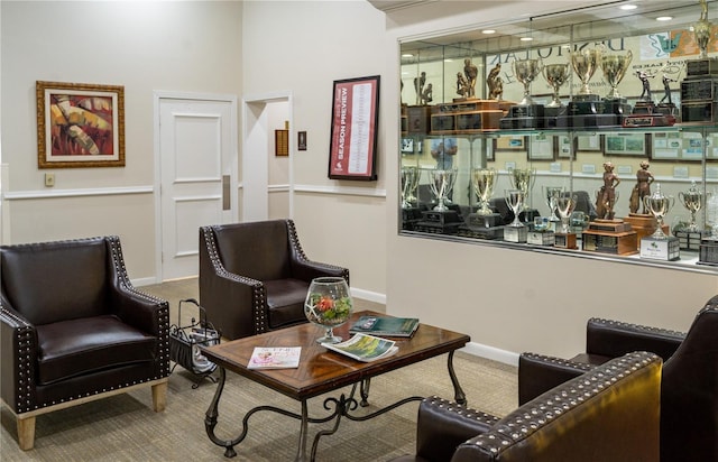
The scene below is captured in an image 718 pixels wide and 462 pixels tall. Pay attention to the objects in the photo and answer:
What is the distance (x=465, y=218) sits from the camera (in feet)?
15.1

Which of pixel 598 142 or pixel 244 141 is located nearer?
pixel 598 142

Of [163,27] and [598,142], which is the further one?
[163,27]

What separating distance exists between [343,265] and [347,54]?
6.65 feet

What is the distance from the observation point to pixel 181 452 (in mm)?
3104

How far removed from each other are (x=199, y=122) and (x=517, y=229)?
13.9 feet

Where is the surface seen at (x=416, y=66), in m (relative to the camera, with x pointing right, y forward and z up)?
(0.41, 4.77, 1.18)

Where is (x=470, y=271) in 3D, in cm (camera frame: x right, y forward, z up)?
(75, 448, -28)

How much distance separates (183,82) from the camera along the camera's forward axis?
7.06m

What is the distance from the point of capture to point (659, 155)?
12.5 feet

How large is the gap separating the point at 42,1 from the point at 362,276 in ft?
12.7

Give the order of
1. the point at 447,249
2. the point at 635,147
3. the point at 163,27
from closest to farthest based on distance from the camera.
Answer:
the point at 635,147
the point at 447,249
the point at 163,27

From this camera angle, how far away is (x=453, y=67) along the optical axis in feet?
15.2

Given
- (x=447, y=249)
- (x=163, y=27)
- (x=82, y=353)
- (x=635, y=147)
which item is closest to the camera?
(x=82, y=353)

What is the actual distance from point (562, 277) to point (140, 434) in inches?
99.1

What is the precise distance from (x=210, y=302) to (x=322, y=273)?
0.80m

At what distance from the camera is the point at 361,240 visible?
20.8ft

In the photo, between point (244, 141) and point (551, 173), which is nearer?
point (551, 173)

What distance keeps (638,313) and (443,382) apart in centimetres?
118

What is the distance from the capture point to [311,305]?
2908 mm

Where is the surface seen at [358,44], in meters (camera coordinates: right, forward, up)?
(-0.01, 6.18, 1.73)

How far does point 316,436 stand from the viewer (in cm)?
283

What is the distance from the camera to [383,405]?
12.0ft
